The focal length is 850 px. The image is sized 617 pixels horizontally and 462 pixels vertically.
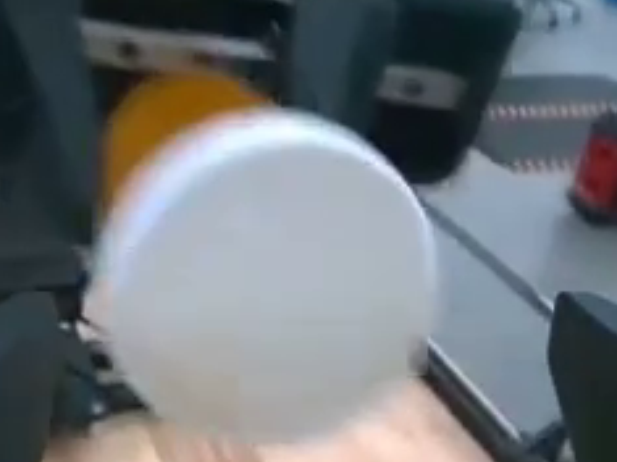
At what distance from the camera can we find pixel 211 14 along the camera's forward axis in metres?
0.230

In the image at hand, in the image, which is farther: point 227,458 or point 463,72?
point 227,458

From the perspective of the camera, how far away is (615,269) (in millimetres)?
2822

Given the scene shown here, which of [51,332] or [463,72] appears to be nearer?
[51,332]

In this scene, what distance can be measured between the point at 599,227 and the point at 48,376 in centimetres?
314.5

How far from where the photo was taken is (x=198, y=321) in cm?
12.4

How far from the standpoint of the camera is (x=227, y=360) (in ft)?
0.418

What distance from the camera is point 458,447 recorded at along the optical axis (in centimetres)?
72.3

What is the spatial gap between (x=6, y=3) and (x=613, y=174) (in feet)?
10.145

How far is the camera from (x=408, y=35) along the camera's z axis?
0.829 ft

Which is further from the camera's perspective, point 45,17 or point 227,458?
point 227,458

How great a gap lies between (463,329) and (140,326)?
92.23 inches

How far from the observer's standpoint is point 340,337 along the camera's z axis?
131 mm

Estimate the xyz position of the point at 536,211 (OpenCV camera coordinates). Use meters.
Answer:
(0.790, -0.074, 3.102)

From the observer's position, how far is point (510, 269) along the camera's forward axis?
2.724m

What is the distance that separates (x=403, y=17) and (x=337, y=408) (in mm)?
147

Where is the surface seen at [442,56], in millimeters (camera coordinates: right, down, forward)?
(39, -52, 256)

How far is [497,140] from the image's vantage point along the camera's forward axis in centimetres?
350.5

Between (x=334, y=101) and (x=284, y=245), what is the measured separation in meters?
0.089

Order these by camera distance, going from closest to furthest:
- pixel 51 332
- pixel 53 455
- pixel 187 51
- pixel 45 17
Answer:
pixel 51 332 → pixel 45 17 → pixel 187 51 → pixel 53 455

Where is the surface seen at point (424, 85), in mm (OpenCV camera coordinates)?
(34, -44, 260)

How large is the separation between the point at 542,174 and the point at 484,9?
322.2 cm

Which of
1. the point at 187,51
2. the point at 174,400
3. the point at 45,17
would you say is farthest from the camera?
the point at 187,51
